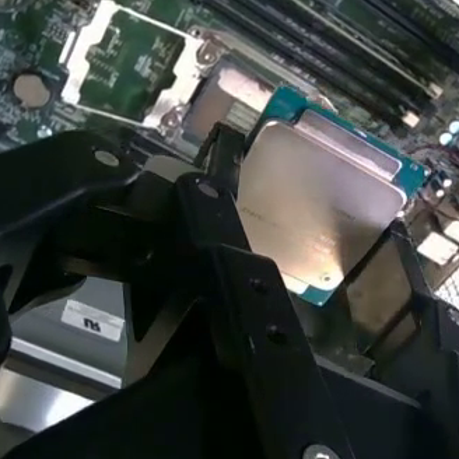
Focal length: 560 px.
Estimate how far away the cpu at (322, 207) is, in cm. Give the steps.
Actual size ≈ 4.1 cm
Endpoints: (244, 158), (376, 241)
Apparent size = √((376 - 244)² + (241 - 158)²) = 156 px
Distance from the camera = focal length × actual size / apparent size = 560 × 4.1 / 156 = 14.7 cm
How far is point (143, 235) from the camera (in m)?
0.10
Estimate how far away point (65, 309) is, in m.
0.27
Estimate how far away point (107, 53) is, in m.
0.32
